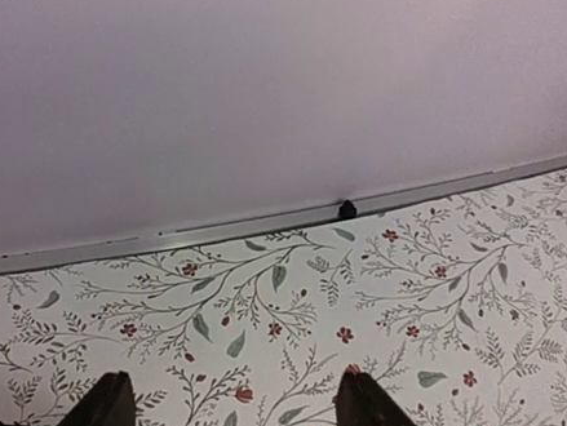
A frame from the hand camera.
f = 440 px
**Question:** Estimate how far the point at (408, 344) lies from the point at (71, 34) in the physical scene. [inches]
**Answer:** 16.6

**Question:** Distance of the point at (469, 380) from the lens (inches)?
**Answer:** 16.1

**Question:** whether the point at (4, 334) is farther from the viewer than the point at (478, 325)
(Y/N)
**Answer:** N

**Question:** Is it the case that the point at (372, 220) lies farther from the camera than the point at (71, 34)? (Y/N)
**Answer:** Y

**Question:** Give me the depth of the point at (66, 336). [inches]
**Answer:** 15.2

**Question:** How far does the point at (408, 344) lie from the point of view of this shot (inches)?
**Answer:** 17.0

